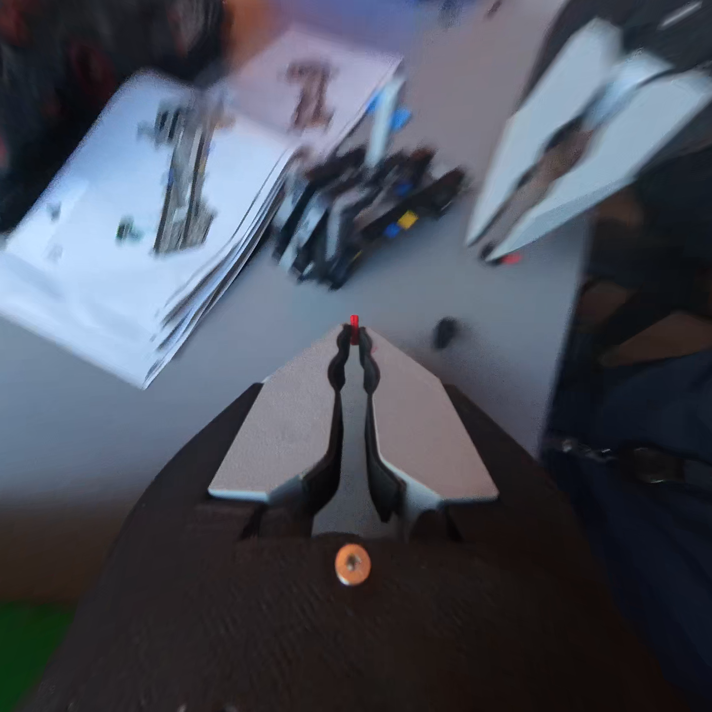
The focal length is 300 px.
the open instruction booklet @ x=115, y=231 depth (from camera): 7.5 in
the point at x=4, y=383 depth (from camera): 6.3 in
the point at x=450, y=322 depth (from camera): 7.7 in
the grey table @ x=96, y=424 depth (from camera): 6.2 in
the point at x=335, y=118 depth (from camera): 10.7 in
